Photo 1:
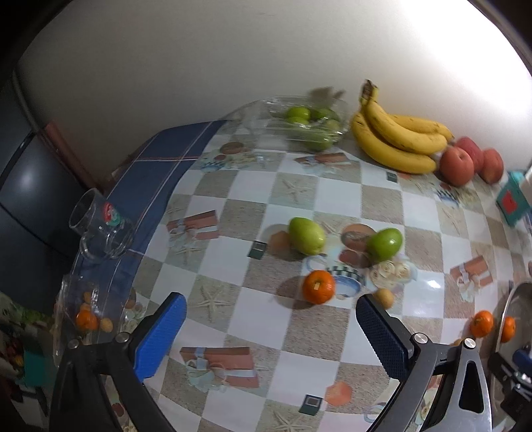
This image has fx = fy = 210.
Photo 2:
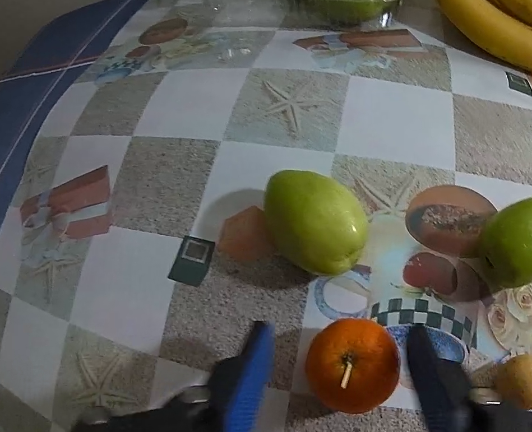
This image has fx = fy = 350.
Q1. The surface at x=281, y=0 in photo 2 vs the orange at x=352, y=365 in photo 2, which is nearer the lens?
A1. orange at x=352, y=365 in photo 2

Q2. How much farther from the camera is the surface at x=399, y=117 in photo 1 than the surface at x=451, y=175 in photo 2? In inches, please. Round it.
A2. 4

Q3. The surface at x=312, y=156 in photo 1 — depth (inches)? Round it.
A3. 13

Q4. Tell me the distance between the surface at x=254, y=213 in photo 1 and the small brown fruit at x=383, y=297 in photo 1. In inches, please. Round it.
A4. 8

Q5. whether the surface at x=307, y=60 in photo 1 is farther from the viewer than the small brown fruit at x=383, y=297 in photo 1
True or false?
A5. true

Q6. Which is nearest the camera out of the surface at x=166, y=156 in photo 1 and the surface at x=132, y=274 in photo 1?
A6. surface at x=132, y=274 in photo 1

